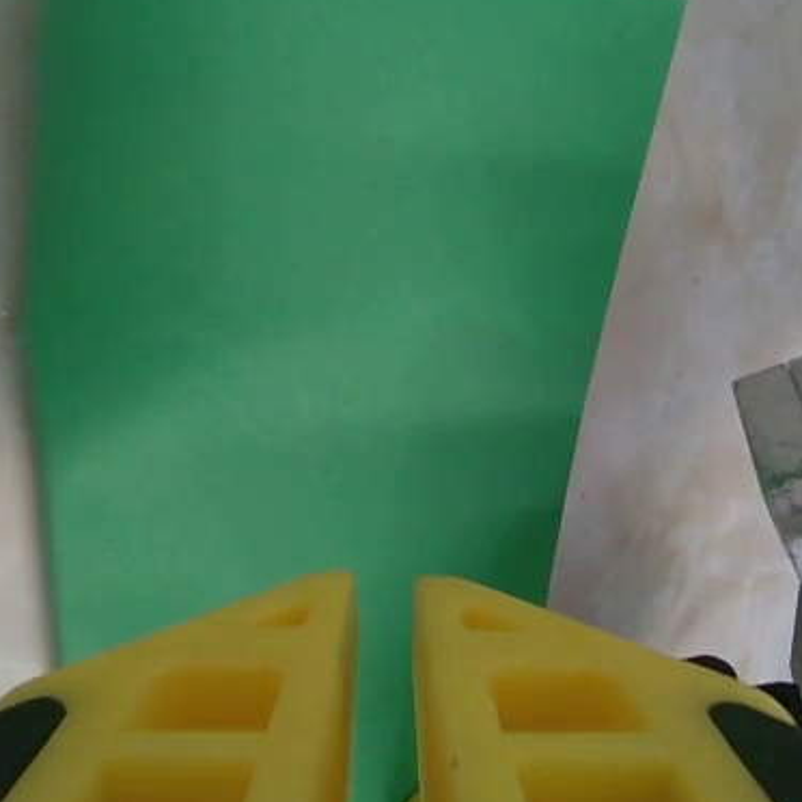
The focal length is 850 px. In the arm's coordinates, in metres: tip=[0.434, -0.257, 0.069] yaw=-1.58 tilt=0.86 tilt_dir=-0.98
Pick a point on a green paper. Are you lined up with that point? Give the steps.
Green paper: at (335, 180)
Where the gripper would land, going straight down: (180, 530)
Gap right in the picture ≈ 0.024 m
Gap up in the picture ≈ 0.053 m
Picture right, in the arm's axes = (cos(yaw), sin(yaw)) = (cos(-1.58), sin(-1.58)) = (-0.009, -1.000)
Picture up, in the arm's axes = (-sin(yaw), cos(yaw)) = (1.000, -0.009)
Move = gap right × picture right + gap up × picture up = 0.024 × (-0.009, -1.000) + 0.053 × (1.000, -0.009) = (0.053, -0.024) m
Goal = tip + move = (0.434, -0.257) + (0.053, -0.024) = (0.487, -0.281) m
Distance to move = √(0.053² + (-0.024)²) = 0.058 m
Lined up (within 0.02 m)? 0.058 ≥ 0.02, so no
